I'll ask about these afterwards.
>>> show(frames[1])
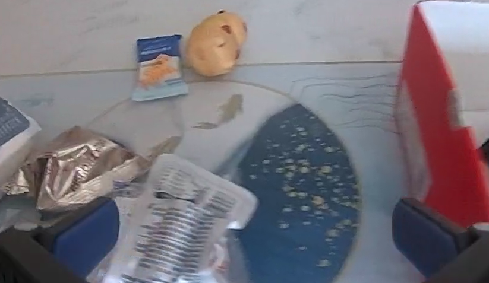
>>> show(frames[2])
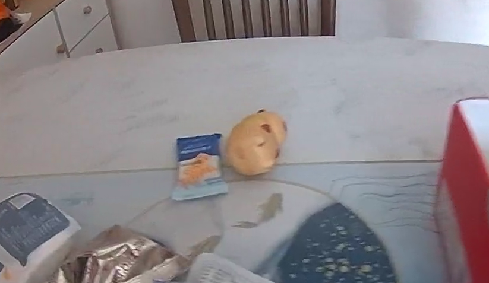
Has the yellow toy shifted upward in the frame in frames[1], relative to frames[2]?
yes

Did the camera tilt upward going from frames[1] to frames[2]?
yes

